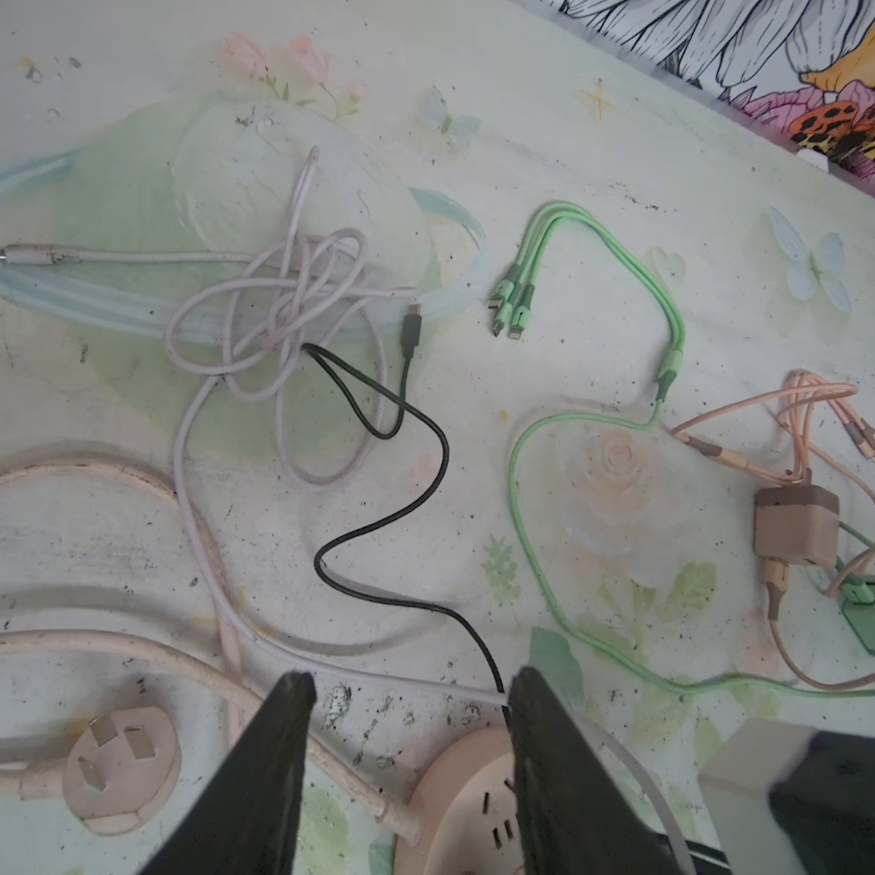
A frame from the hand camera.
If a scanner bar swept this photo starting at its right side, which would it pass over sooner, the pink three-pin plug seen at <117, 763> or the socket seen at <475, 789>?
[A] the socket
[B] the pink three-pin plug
[A]
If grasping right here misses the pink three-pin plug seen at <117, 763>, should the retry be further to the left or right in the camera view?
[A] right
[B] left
[B]
